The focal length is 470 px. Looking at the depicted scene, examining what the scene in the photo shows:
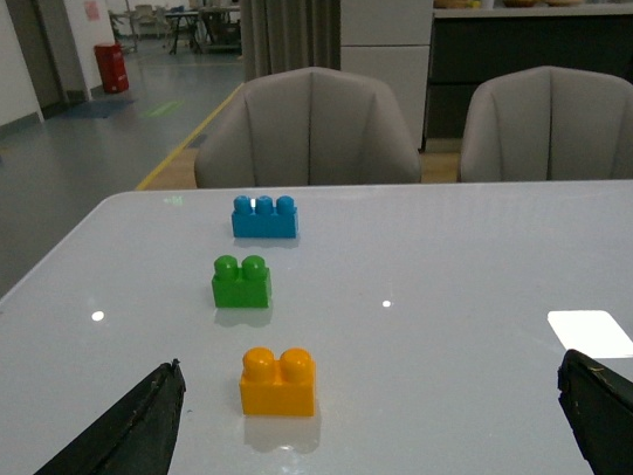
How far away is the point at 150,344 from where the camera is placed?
1.651 feet

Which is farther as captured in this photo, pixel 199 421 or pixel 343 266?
pixel 343 266

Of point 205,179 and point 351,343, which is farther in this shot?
point 205,179

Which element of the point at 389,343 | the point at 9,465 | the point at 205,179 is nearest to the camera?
the point at 9,465

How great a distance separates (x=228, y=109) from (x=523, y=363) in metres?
0.829

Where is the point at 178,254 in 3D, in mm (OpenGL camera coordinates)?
(-202, -25, -682)

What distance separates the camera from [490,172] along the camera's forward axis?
973 mm

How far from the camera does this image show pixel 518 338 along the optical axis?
1.611 feet

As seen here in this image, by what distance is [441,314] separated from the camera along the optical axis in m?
0.535

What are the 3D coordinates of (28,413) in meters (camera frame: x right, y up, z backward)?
(-0.268, -0.164, -0.424)

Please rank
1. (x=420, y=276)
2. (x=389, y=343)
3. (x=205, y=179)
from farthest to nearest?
(x=205, y=179) > (x=420, y=276) > (x=389, y=343)

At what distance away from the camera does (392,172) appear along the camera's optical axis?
0.981 m

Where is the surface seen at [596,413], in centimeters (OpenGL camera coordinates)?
(5.2, -3.3, -8.5)

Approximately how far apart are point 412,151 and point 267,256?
46.3cm

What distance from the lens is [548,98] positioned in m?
1.006

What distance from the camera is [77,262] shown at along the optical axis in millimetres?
669

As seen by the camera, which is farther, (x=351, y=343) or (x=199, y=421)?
(x=351, y=343)

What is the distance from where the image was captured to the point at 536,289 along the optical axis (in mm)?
572

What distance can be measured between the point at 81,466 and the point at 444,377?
42.1 centimetres

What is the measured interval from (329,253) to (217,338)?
225 millimetres

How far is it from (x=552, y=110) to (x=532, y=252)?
1.622ft

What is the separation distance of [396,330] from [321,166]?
0.612m

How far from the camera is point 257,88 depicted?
3.442 feet
